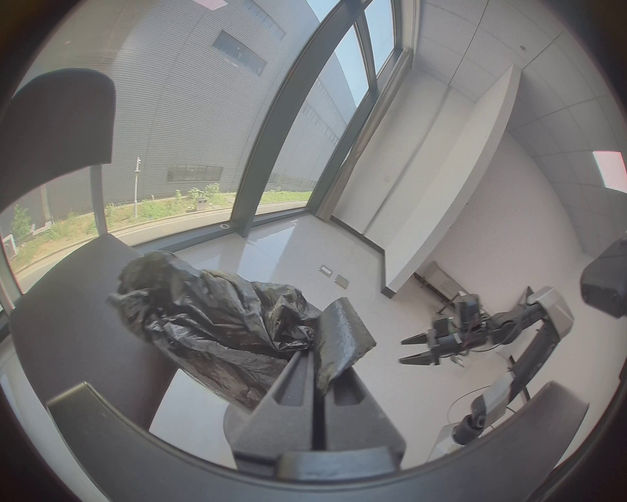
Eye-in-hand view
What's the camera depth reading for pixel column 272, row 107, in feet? 2.8
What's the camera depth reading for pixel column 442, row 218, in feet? 4.0
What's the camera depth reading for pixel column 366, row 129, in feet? 6.3
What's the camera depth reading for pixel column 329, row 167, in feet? 7.4
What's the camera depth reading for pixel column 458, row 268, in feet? 7.3
